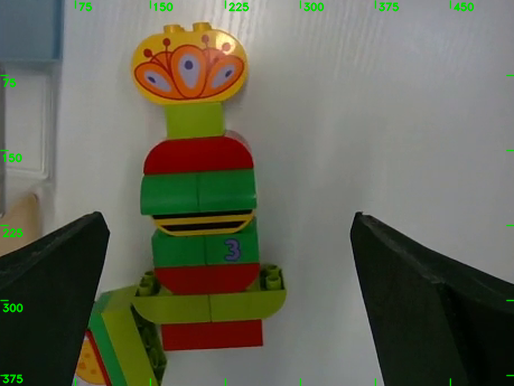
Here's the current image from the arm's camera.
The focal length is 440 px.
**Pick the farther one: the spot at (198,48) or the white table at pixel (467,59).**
white table at pixel (467,59)

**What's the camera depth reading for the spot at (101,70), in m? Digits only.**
0.261

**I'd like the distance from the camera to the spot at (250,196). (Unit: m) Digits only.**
0.244

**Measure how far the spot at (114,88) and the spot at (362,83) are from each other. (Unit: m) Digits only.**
0.152

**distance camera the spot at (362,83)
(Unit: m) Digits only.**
0.267

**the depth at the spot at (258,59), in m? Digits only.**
0.261

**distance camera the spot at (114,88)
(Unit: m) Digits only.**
0.264

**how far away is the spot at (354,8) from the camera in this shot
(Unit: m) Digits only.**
0.254

